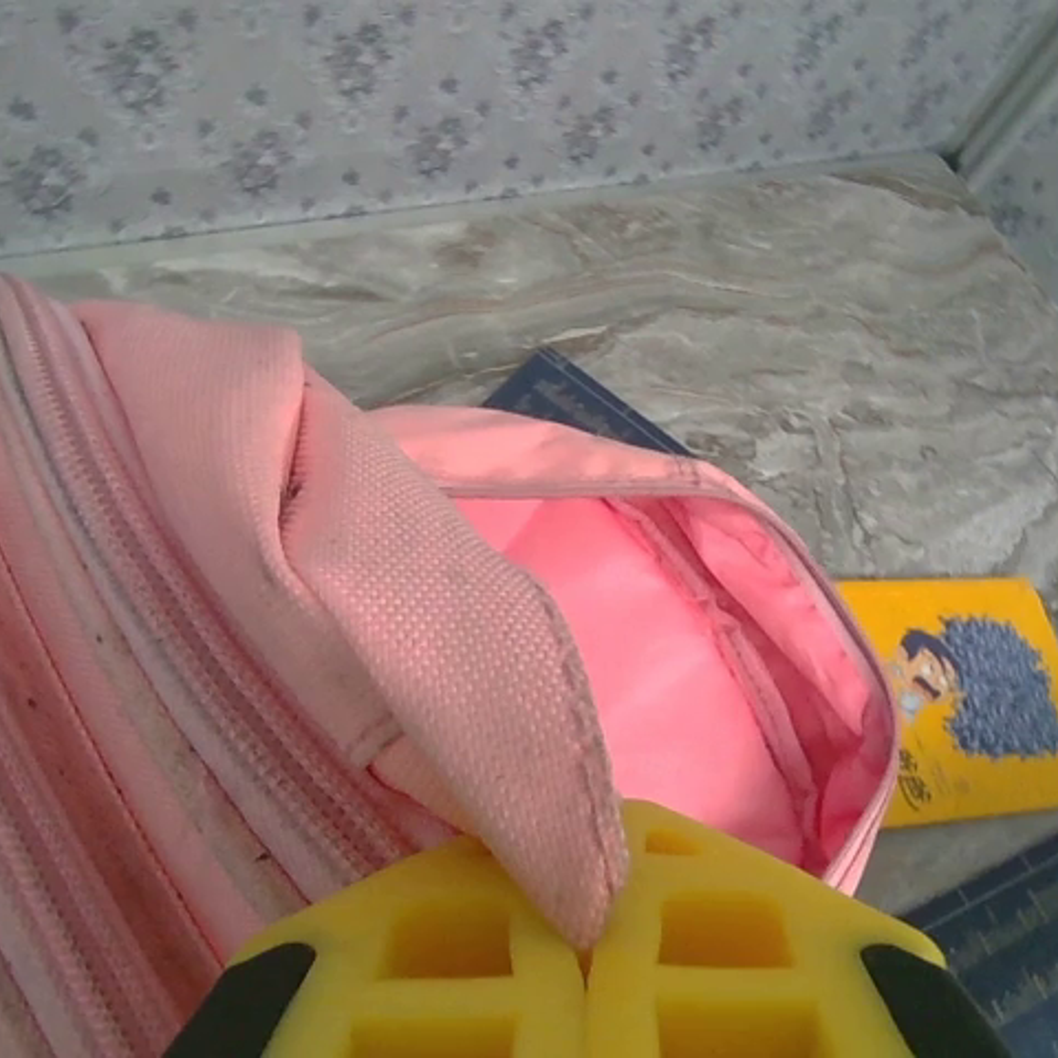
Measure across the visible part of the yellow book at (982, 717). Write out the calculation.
Real size ≈ 14.3 cm
Edge pixels: (956, 581), (1002, 814)
Size in pixels = √((1002 − 956)² + (814 − 581)²) = 237 px
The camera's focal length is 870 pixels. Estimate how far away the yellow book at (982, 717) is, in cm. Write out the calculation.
Distance = focal length × real size / size in pixels = 870 × 14.3 / 237 = 52.5 cm
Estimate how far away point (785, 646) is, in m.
0.341
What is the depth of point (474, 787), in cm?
7.0
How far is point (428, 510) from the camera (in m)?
0.085
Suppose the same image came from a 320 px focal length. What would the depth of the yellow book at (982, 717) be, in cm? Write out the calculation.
Distance = focal length × real size / size in pixels = 320 × 14.3 / 237 = 19.3 cm
